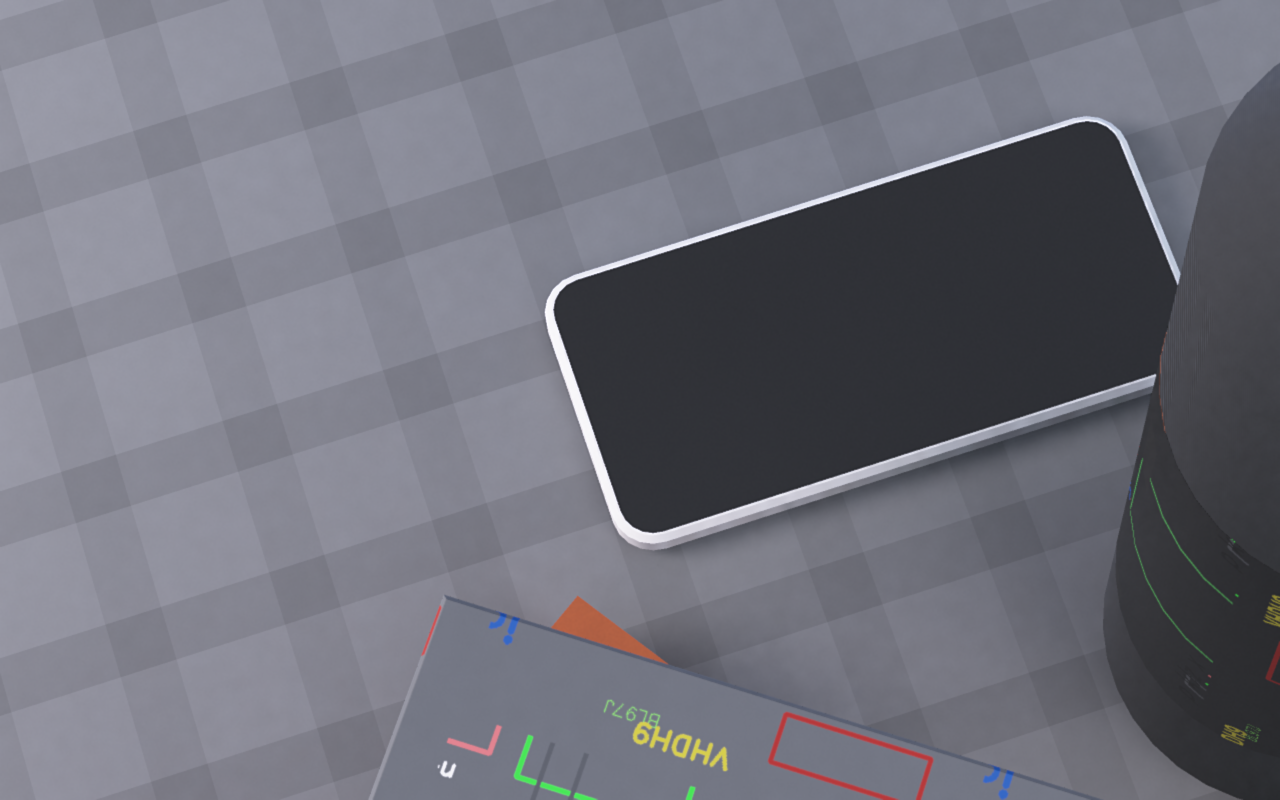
Measure the phone for me, longest side. I need it in cm.
Answer:
I'd put the phone at 14.7 centimeters.
What's the depth of the phone in this frame (cm)?
Answer:
Approximately 94.8 centimeters.
How wide do my fingers need to spread to hold the phone (cm)?
Answer:
About 7.2 centimeters.
